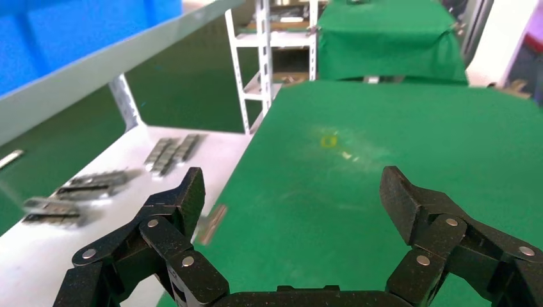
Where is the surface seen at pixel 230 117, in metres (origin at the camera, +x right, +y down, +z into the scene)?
(-0.348, -0.330, 2.318)

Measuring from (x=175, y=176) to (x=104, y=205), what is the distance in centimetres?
16.9

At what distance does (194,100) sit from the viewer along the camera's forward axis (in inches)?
101.95

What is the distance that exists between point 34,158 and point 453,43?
2.879 meters

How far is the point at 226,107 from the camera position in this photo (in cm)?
245.0

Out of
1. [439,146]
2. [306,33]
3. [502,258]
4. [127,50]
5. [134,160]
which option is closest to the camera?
[502,258]

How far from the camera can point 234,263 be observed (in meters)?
0.371

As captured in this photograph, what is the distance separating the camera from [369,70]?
139.1 centimetres

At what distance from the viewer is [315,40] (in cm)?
147.1

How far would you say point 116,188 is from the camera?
0.678 meters

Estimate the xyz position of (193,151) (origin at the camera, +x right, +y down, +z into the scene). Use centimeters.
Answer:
(-21.7, -1.4, 77.3)

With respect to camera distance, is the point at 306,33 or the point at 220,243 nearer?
the point at 220,243

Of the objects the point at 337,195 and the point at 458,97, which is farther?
the point at 458,97

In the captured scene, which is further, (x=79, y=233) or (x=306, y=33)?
(x=306, y=33)

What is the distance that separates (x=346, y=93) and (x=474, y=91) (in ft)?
1.068

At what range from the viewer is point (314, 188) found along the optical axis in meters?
0.474

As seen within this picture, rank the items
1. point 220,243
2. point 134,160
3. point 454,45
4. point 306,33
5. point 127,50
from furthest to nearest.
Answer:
point 306,33 > point 454,45 > point 134,160 > point 220,243 > point 127,50

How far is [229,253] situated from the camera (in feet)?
1.258

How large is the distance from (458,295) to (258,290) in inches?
9.36

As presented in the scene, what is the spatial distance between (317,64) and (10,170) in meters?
2.385

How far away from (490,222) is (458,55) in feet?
3.628

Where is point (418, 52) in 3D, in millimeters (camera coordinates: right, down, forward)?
(670, -478, 1266)

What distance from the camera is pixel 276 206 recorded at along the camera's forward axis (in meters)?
0.446
